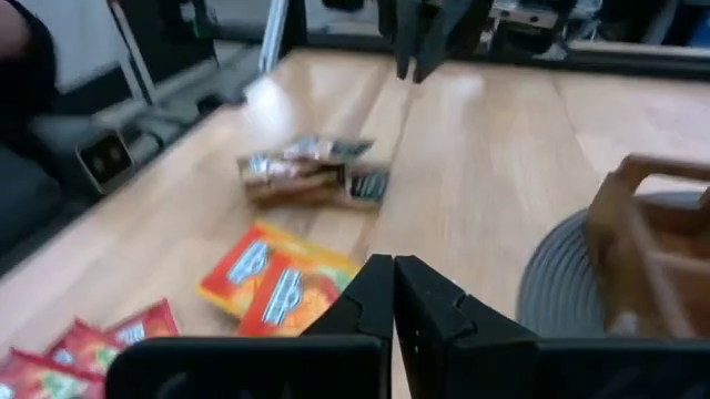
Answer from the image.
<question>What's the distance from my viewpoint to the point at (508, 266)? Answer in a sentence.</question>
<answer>It's roughly 24.9 cm from the lens.</answer>
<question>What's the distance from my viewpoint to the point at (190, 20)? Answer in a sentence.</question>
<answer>It's roughly 65.6 cm from the lens.</answer>
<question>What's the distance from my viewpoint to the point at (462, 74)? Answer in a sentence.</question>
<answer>It's roughly 53.2 cm from the lens.</answer>
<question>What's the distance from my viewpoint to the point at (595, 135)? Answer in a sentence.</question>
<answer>It's roughly 39.3 cm from the lens.</answer>
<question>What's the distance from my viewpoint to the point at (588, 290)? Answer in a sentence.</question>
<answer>It's roughly 23.0 cm from the lens.</answer>
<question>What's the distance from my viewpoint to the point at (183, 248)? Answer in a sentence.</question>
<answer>It's roughly 25.9 cm from the lens.</answer>
